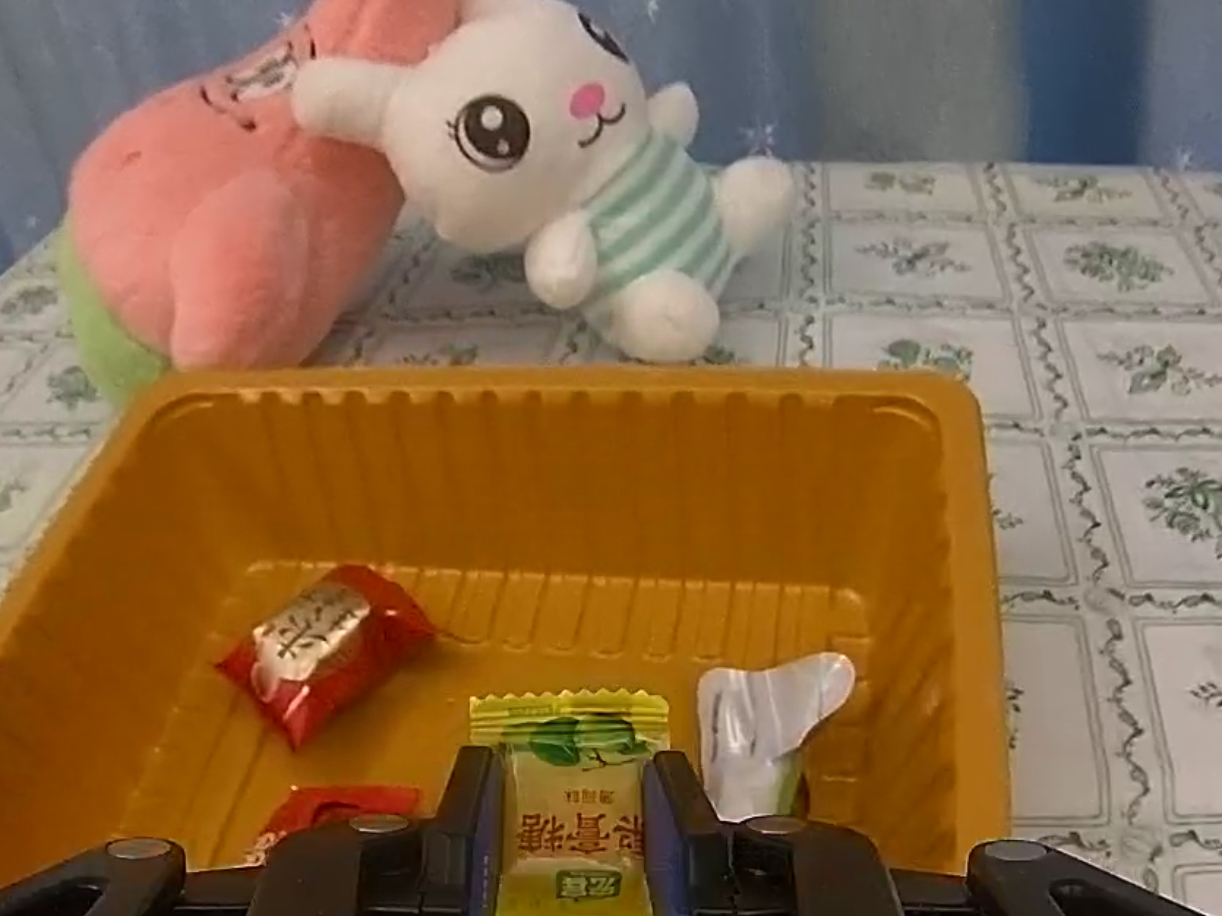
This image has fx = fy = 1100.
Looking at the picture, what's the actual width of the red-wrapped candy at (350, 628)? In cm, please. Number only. 3.5
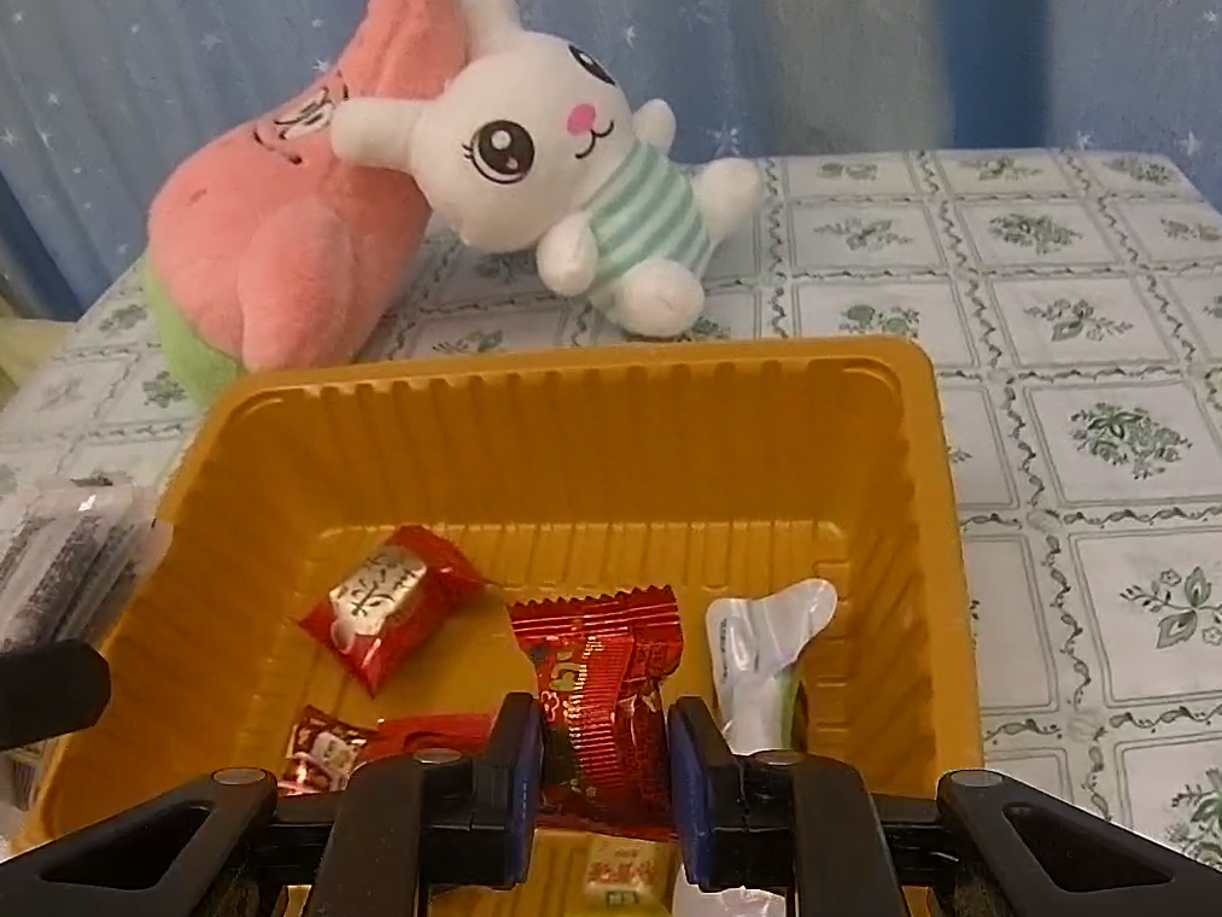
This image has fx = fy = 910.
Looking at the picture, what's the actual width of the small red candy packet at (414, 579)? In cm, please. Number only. 3.5
